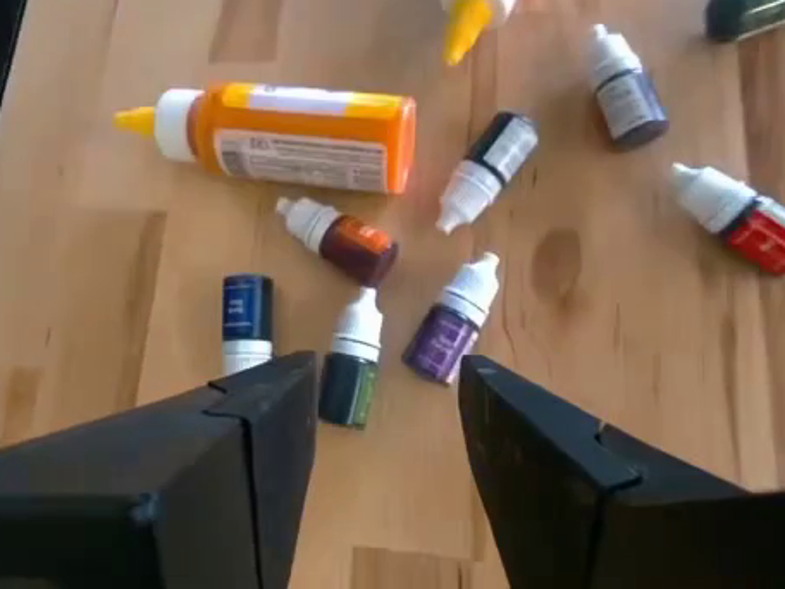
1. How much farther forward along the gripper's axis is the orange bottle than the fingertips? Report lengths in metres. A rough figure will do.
It's 0.11 metres.
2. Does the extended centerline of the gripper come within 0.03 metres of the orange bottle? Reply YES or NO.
NO
